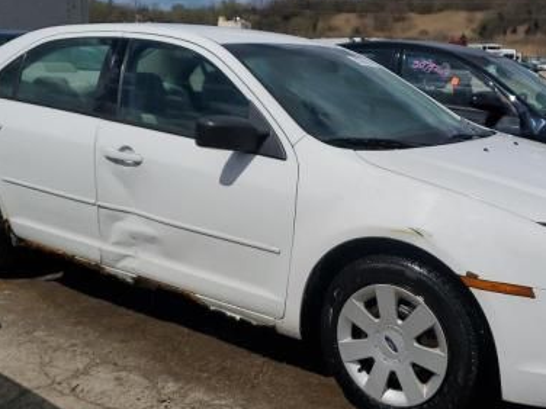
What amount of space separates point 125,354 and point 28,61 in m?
1.85

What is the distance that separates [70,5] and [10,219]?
2931 centimetres

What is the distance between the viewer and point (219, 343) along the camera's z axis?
4080mm

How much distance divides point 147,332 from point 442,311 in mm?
1842

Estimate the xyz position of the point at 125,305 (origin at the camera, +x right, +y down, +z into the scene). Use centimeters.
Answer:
(-85, 59, 460)

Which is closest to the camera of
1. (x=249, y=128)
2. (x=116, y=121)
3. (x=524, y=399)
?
(x=524, y=399)

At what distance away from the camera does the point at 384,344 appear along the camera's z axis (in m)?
3.15

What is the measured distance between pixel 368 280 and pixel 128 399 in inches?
47.1

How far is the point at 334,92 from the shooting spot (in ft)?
12.5

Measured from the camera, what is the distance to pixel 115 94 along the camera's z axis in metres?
4.07

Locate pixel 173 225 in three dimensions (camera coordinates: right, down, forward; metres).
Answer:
(-0.46, 0.10, 3.72)

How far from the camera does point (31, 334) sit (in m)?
4.16

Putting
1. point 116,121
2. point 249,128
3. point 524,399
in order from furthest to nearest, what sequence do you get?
1. point 116,121
2. point 249,128
3. point 524,399

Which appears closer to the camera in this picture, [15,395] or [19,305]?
[15,395]

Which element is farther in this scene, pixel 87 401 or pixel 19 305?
pixel 19 305

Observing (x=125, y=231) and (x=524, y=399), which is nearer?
(x=524, y=399)

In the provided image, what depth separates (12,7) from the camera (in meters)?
30.0

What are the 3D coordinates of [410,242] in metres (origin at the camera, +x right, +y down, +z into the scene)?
(0.53, 0.15, 2.99)

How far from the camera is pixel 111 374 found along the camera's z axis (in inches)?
145

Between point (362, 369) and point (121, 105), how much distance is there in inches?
71.8

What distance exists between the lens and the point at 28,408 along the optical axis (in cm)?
336

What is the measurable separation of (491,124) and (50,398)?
163 inches

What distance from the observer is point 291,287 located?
337cm
